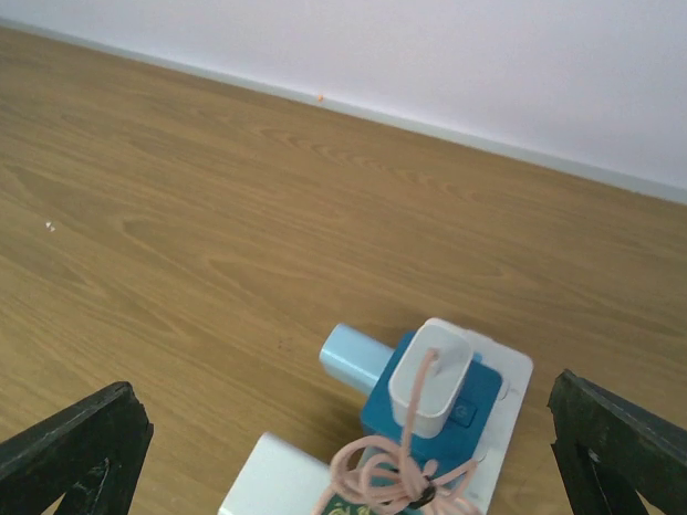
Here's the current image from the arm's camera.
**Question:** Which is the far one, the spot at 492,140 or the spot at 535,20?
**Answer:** The spot at 492,140

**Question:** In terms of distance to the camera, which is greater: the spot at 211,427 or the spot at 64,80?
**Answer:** The spot at 64,80

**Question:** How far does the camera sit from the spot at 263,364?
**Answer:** 0.339 m

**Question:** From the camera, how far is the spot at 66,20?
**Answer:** 0.622 m

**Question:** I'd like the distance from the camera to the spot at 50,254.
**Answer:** 0.417 m

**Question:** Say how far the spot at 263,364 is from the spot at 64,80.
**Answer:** 0.508 m

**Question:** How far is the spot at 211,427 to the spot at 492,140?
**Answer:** 0.379 m

